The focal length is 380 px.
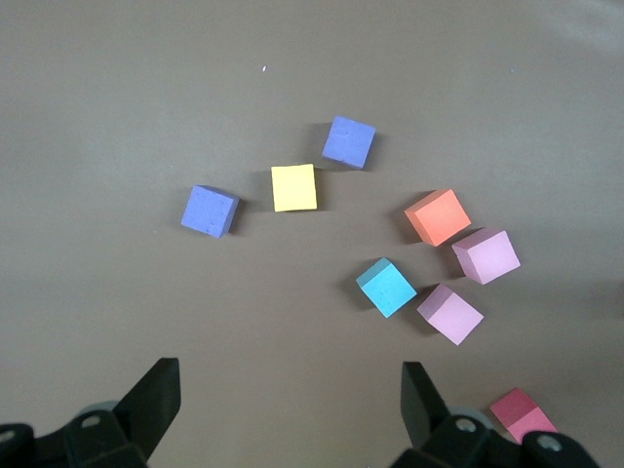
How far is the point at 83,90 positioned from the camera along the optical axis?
573 mm

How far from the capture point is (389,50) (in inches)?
22.50

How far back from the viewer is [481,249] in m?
0.55

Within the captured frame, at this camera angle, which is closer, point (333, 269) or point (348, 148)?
point (348, 148)

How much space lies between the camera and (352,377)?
2.083ft

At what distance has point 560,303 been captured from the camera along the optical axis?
2.046 ft

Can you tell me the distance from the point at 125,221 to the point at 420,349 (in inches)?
20.67

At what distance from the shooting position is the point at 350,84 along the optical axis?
57.7 cm

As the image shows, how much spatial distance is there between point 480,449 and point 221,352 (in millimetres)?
584

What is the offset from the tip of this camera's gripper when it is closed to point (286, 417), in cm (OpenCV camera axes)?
(-3.9, 24.5, 47.9)

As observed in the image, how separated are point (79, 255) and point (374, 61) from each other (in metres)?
0.56

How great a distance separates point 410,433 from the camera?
13.7 cm

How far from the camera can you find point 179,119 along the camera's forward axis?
580 mm

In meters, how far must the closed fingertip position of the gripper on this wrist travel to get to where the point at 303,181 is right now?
0.40

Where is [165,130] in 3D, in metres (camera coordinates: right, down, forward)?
(-0.232, -0.167, 0.582)

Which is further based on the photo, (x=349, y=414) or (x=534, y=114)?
(x=349, y=414)

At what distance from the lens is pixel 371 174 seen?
0.59 m

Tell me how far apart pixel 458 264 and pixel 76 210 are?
0.62m

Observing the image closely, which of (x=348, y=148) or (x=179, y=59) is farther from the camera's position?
(x=179, y=59)

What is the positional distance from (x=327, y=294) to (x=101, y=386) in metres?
0.41

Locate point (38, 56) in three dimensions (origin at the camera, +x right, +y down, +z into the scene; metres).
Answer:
(-0.418, -0.275, 0.567)

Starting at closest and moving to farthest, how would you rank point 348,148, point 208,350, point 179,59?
point 348,148 < point 179,59 < point 208,350

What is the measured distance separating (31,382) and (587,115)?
1.00 m

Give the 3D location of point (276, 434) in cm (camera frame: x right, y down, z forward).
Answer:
(-6.7, 33.8, 64.7)

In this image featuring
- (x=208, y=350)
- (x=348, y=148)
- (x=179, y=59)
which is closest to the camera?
(x=348, y=148)

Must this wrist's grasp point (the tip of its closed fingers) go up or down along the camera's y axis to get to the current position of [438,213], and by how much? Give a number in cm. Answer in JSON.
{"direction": "up", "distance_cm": 9.8}

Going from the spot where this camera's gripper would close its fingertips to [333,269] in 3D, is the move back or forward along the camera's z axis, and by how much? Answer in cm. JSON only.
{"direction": "forward", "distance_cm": 44.8}
